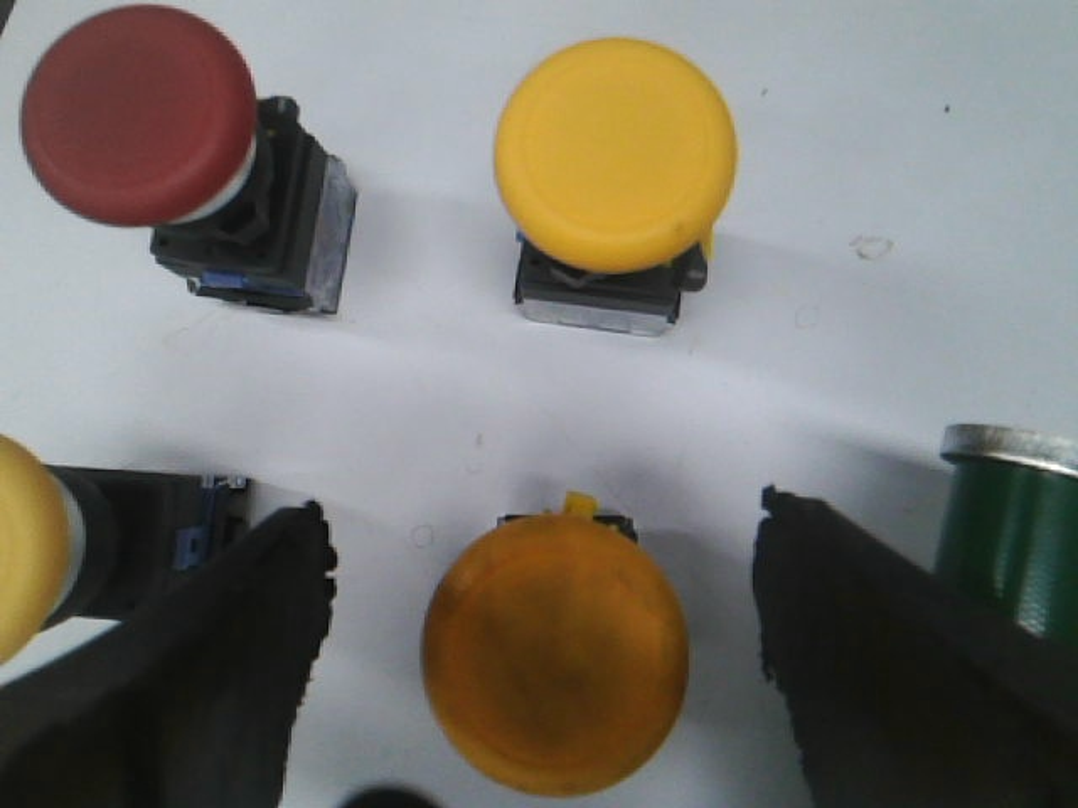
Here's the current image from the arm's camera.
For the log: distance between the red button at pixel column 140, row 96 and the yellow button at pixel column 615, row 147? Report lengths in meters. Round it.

It's about 0.08m.

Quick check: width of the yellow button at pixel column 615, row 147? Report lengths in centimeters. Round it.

I'd say 4cm.

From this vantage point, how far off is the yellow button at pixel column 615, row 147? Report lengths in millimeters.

About 129mm.

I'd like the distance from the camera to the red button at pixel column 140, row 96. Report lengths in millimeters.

It's about 134mm away.

